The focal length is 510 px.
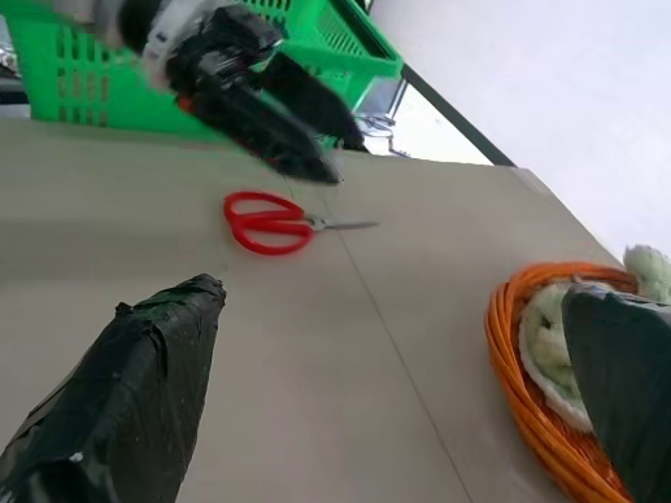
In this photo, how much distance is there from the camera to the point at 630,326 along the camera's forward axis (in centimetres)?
7.8

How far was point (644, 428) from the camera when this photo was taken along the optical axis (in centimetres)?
7.3

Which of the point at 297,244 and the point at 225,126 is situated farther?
the point at 297,244

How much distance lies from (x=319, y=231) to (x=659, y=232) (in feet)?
1.83

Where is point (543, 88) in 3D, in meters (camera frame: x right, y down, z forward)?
(0.382, -0.300, 0.937)

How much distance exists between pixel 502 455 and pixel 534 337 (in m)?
0.09

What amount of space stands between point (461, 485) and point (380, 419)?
6.8 centimetres

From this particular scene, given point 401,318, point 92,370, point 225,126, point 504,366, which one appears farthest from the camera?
point 401,318

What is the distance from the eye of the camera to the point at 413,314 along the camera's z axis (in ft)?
1.49

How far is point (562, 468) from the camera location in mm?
324

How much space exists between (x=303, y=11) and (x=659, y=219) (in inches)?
24.93

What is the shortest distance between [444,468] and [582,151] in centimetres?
70.6

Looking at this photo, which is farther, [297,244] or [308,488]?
[297,244]

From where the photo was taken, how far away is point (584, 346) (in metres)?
0.09

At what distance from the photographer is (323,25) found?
78.4 cm

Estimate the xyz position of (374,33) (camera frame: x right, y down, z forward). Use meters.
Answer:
(0.050, -0.282, 0.659)

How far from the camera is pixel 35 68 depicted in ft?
1.56

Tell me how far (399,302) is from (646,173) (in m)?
0.55

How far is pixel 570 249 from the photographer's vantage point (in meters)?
0.66

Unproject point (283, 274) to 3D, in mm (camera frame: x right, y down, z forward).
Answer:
(-45, 20, 444)

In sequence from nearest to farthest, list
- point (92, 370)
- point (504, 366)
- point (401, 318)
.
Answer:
point (92, 370) < point (504, 366) < point (401, 318)

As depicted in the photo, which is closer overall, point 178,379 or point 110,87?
point 178,379

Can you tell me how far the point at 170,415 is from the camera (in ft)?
0.24
